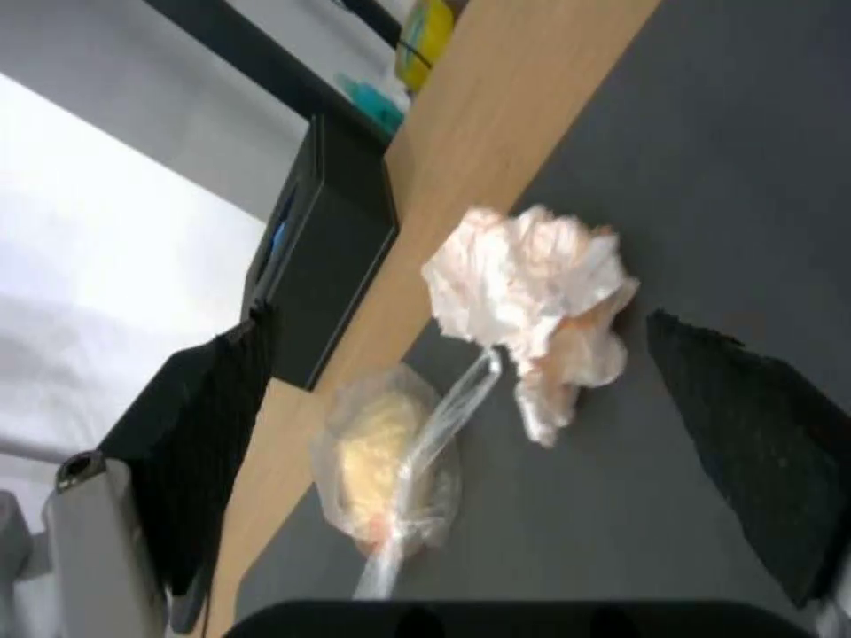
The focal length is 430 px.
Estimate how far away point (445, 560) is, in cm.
26.8
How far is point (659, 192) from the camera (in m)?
0.22
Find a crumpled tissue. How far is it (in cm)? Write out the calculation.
Pixel: (532, 291)
Opposite edges: (468, 210), (610, 382)
Apparent size = sqrt((610 - 468)^2 + (382 - 210)^2) = 223 px
True size ≈ 11.6 cm
Distance = focal length * true size / apparent size = 430 * 11.6 / 223 = 22.4 cm
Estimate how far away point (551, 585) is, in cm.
20.8
